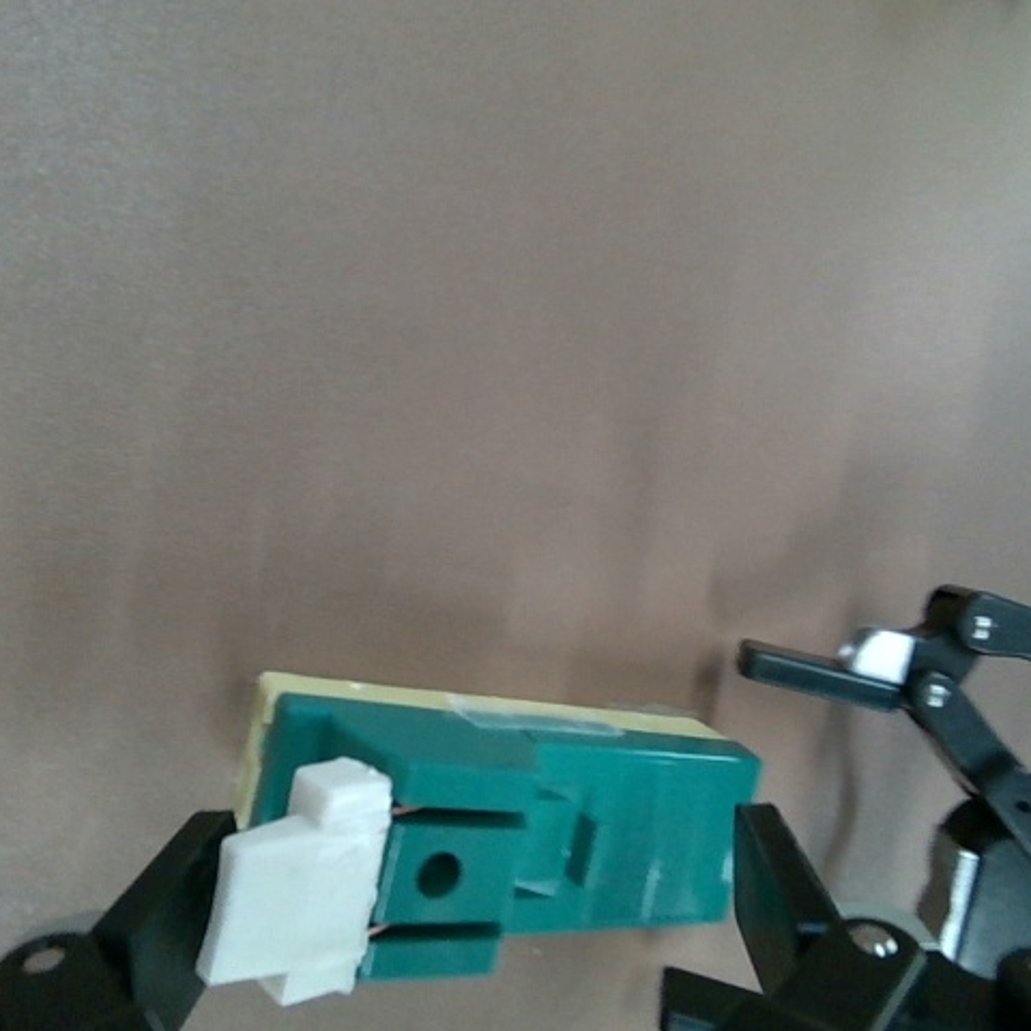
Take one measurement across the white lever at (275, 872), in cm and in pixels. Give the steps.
Physical size ≈ 2.6 cm
Endpoints: (220, 861), (376, 894)
Apparent size = √((376 − 220)² + (894 − 861)²) = 159 px
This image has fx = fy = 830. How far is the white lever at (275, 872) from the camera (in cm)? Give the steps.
Distance = focal length × physical size ÷ apparent size = 830 × 2.6 ÷ 159 = 13.6 cm
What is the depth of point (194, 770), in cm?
17.4
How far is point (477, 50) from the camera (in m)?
0.185
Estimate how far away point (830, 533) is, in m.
0.248
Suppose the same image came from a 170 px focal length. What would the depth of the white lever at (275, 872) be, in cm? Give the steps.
Distance = focal length × physical size ÷ apparent size = 170 × 2.6 ÷ 159 = 2.8 cm
